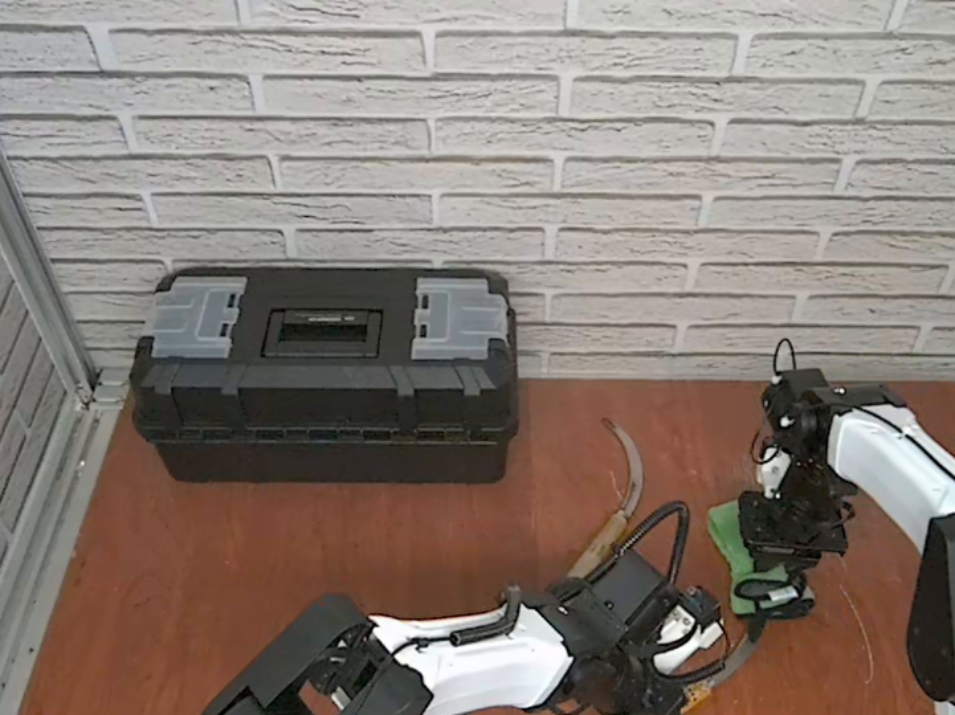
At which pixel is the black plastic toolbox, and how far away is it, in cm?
(243, 372), 99.7 cm
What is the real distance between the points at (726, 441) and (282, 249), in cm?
58.0
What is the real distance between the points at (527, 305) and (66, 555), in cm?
61.3
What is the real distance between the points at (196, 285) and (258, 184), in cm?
13.3
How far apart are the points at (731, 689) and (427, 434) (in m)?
0.410
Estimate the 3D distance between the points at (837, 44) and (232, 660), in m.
0.865
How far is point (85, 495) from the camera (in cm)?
113.7
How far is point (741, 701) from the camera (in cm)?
95.9
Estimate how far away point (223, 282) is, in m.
1.086
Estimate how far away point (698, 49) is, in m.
0.945
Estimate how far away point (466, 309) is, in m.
1.058
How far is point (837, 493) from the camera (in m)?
0.880
